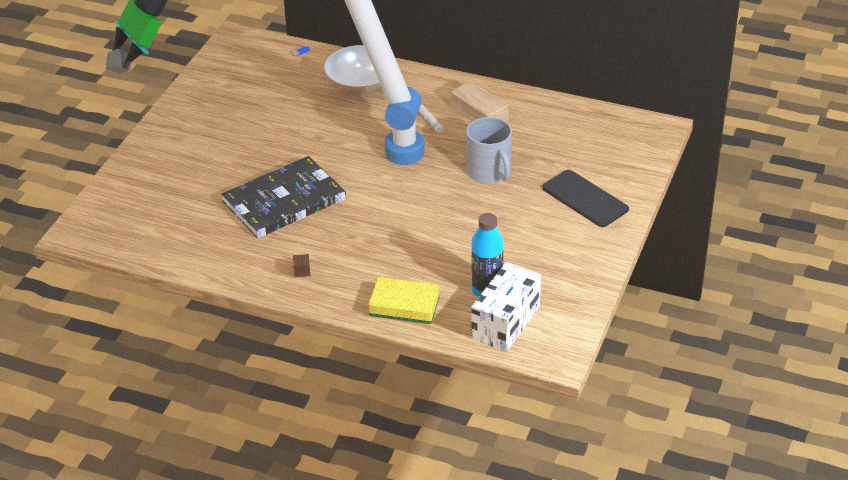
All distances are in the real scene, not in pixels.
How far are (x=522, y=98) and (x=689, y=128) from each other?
0.328 m

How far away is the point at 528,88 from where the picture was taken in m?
3.152

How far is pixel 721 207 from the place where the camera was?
402.0 centimetres

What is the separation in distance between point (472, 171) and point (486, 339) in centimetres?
42.7

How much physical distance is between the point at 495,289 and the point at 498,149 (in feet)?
1.194

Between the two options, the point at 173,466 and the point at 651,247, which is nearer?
the point at 173,466

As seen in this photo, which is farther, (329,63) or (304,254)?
(329,63)

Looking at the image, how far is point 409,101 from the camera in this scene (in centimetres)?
291.1

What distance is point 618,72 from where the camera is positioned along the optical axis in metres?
3.435

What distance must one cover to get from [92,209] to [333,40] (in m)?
0.949

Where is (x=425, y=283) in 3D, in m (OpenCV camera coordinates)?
(0.003, 0.073, 2.699)

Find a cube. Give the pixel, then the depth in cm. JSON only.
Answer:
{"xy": [117, 61], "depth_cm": 298.2}

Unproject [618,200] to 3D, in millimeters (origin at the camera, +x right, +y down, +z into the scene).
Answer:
(349, -71, 2881)

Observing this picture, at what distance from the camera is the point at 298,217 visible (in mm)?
2867

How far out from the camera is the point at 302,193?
114.13 inches

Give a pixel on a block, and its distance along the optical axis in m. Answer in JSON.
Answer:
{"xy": [477, 103], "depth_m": 3.053}

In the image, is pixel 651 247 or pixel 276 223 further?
pixel 651 247

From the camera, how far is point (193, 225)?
2866mm

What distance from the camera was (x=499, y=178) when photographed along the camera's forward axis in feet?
9.623
